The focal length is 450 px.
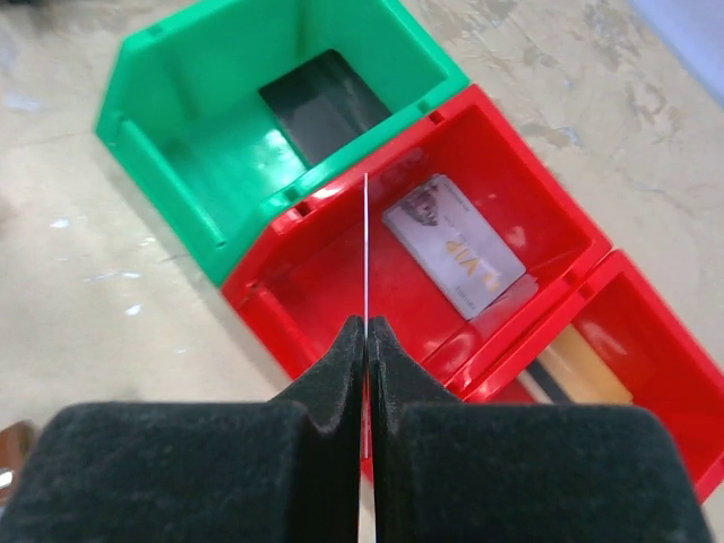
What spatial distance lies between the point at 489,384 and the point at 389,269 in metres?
0.110

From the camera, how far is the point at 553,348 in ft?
0.977

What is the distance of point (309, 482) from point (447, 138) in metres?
0.252

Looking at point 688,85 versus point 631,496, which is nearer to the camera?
point 631,496

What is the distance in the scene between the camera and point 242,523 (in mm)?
29

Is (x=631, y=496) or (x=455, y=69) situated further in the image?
(x=455, y=69)

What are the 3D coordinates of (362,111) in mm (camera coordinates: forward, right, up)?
(310, -5, 116)

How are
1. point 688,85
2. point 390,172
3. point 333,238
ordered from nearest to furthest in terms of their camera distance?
point 390,172
point 333,238
point 688,85

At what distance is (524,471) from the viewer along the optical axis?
31mm

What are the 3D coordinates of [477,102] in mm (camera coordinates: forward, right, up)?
(244, 60, 97)

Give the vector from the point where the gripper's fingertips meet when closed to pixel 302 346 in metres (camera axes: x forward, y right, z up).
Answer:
(0.085, -0.034, -0.021)

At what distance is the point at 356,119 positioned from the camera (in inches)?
12.12

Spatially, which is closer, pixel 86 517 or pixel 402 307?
pixel 86 517

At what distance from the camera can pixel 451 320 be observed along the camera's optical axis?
0.294 m

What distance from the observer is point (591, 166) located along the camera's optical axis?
344mm

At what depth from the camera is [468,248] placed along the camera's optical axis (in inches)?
11.90

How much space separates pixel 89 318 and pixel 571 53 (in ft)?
1.343

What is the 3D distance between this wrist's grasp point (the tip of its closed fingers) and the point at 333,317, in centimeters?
13.6

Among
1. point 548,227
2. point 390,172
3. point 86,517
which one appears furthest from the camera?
point 548,227

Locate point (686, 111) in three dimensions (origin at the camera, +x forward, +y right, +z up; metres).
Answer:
(0.371, 0.268, 0.140)

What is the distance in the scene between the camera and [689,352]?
239 millimetres

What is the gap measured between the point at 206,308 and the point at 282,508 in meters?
0.260

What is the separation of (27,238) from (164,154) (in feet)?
0.313

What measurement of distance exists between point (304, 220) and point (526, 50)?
0.267 meters

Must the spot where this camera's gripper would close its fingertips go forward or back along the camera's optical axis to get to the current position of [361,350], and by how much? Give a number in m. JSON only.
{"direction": "back", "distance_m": 0.040}

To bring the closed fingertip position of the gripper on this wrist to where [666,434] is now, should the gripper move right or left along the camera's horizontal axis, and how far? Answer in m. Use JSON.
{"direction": "right", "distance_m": 0.024}

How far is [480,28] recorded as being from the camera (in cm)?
35.6
